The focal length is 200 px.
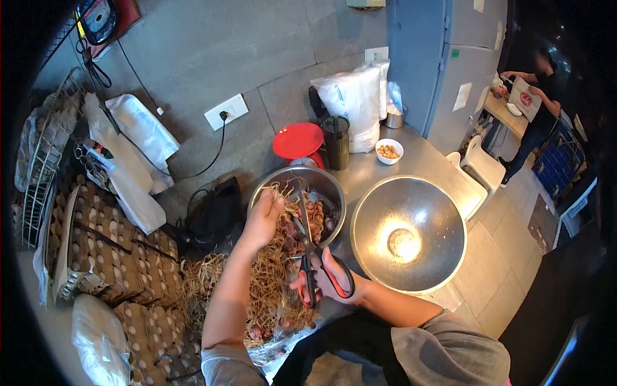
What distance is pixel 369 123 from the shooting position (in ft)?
2.160

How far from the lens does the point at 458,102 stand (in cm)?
65.8

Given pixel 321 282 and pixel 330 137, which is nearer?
pixel 321 282

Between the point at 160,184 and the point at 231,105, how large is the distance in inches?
14.23

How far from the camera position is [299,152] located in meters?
0.668

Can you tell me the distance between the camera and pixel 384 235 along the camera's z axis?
58.7cm

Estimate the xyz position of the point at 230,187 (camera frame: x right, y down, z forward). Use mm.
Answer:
(-286, -36, 655)

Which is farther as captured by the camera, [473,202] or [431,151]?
[431,151]

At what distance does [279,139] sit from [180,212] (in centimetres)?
48.7

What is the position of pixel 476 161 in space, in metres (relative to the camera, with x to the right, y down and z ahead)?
(1.340, -0.299, 1.168)

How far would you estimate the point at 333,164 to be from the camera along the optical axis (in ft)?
2.382

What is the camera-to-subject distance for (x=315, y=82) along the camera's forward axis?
55.5 cm

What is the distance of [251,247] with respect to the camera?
312 mm

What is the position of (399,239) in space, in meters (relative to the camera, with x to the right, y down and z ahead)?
(0.279, 0.134, 0.576)

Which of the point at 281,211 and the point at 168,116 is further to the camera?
the point at 168,116

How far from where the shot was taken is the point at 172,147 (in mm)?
412

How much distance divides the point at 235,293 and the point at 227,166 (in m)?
0.514

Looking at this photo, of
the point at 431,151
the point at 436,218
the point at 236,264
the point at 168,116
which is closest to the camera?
the point at 236,264

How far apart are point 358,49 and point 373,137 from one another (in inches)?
13.73

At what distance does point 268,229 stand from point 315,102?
1.611 feet

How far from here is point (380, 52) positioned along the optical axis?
578 millimetres

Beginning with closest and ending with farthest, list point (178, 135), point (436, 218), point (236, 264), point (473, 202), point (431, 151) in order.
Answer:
point (236, 264) < point (178, 135) < point (436, 218) < point (473, 202) < point (431, 151)

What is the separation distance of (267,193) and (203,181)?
44.0 centimetres
